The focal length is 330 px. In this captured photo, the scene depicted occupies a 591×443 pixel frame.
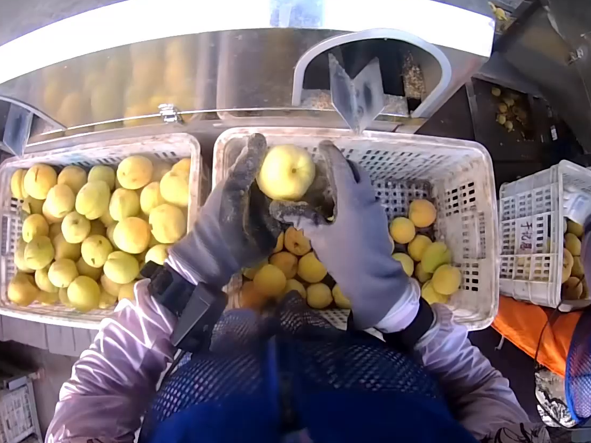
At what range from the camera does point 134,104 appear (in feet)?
1.963

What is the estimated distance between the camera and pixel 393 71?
515mm

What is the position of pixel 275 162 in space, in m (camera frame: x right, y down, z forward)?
(-0.021, -0.062, 0.343)

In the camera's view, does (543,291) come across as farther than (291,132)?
Yes

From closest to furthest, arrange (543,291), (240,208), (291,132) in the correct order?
(240,208) < (291,132) < (543,291)

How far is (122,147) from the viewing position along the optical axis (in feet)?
1.832

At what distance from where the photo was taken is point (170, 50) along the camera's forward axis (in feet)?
1.998

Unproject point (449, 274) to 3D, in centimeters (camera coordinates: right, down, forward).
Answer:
(33.8, 11.1, 65.7)

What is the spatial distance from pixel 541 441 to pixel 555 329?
0.506 metres

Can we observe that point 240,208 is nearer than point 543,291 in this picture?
Yes

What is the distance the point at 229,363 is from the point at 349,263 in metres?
0.146

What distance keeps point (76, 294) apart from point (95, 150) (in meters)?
0.291

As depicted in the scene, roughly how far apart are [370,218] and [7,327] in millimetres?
1924

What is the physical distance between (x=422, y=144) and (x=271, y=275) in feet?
1.308

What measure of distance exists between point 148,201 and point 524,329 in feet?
2.919

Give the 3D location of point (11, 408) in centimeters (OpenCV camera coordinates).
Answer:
(-145.4, 93.9, 98.8)

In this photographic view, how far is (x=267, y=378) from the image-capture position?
237 mm

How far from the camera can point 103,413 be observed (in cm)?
22.7

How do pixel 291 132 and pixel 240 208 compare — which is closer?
pixel 240 208

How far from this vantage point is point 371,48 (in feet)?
1.717

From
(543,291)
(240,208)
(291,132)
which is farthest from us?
(543,291)

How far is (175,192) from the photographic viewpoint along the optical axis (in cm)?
57.2

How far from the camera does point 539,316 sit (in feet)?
1.976
